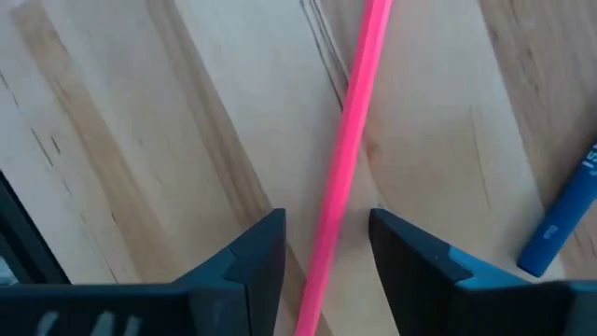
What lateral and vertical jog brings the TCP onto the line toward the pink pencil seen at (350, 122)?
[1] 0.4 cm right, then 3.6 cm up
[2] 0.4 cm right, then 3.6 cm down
1

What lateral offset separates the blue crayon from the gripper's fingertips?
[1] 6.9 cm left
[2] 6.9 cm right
2

